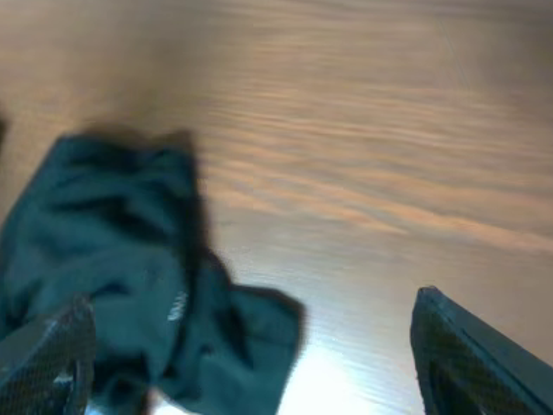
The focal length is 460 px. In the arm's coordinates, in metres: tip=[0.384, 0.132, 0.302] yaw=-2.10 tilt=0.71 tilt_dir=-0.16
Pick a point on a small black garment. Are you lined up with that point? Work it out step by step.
Small black garment: pixel (199, 336)
Spot straight below the gripper: (359, 280)
Error right in the image ≈ -0.133 m
Error up in the image ≈ -0.048 m
Image right, in the arm's axes = (cos(yaw), sin(yaw)) = (cos(-2.10), sin(-2.10)) = (-0.505, -0.863)
Image up, in the arm's axes = (-sin(yaw), cos(yaw)) = (0.863, -0.505)
Move = error right × image right + error up × image up = -0.133 × (-0.505, -0.863) + (-0.048) × (0.863, -0.505) = (0.026, 0.139) m
New position = tip + move = (0.384, 0.132) + (0.026, 0.139) = (0.410, 0.271) m
Length of the move = √(0.026² + 0.139²) = 0.141 m
Lined up (within 0.02 m)? 0.141 ≥ 0.02, so no
